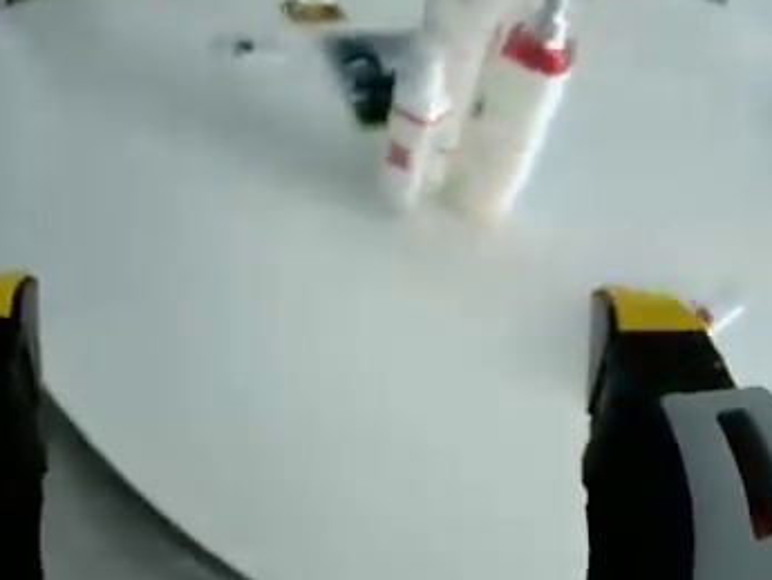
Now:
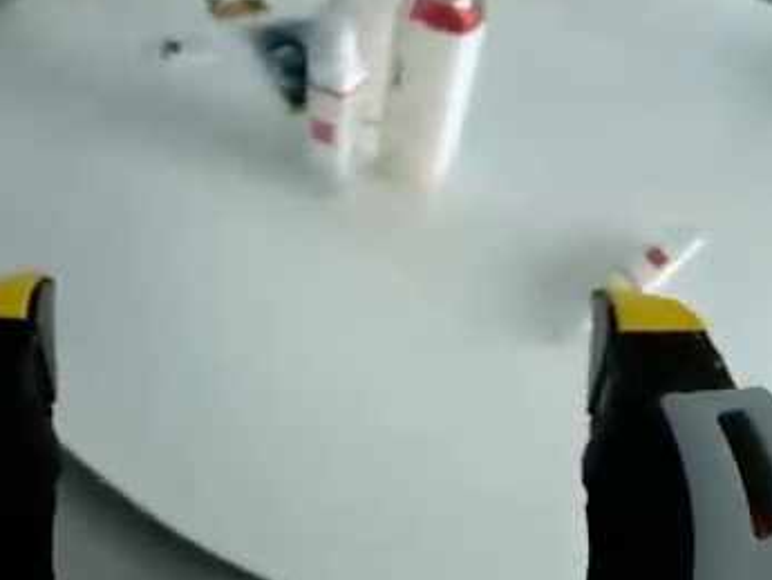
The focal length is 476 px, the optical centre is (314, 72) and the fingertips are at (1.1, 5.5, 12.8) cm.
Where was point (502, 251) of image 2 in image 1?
[557, 294]
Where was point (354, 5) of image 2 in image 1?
[447, 32]
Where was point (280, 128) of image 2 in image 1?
[349, 144]
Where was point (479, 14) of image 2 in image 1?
[570, 57]
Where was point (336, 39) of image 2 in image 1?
[426, 65]
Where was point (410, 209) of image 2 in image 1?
[471, 241]
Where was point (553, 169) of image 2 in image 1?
[613, 216]
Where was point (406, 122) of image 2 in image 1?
[478, 153]
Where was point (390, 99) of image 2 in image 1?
[468, 130]
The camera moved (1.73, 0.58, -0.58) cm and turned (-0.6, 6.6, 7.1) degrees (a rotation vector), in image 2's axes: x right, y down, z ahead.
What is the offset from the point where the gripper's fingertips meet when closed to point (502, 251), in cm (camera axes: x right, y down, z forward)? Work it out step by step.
Match in image 1: (557, 294)
Lens distortion: too large to triangulate
Estimated depth ≈ 26.0 cm
Right of the camera ≈ 11.5 cm
Down from the camera ≈ 11.0 cm
From the fingertips = (right, down, depth) - fingertips = (11.5, 11.0, 26.0) - (1.1, 5.5, 12.8) = (10.4, 5.5, 13.2) cm
Between the fingers? no
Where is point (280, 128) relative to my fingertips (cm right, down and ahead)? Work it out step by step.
Match in image 1: (349, 144)
Lens distortion: small
Corrected for the turn = (349, 144) rotated by (0.6, -6.6, -7.1) degrees = (303, 137)
Shift in x = 303 - 280 = 23 px
Pixels from centre = 303 - 314 = -11 px
Depth = (focal length × move right - pixels from centre × move ahead) / shift = (476 × 1.73 - (-11) × (-0.58)) / 23 = (823.48 - 6.38) / 23 = 817.1 / 23 = 35.5 cm
Right of the camera = (x - centre x) × depth / focal length = (280 - 314) × 35.5 / 476 = -2.5 cm
Down from the camera = (y - centre y) × depth / focal length = (128 - 72) × 35.5 / 476 = 4.2 cm
From the fingertips = (right, down, depth) - fingertips = (-2.5, 4.2, 35.5) - (1.1, 5.5, 12.8) = (-3.6, -1.3, 22.7) cm
Between the fingers? no
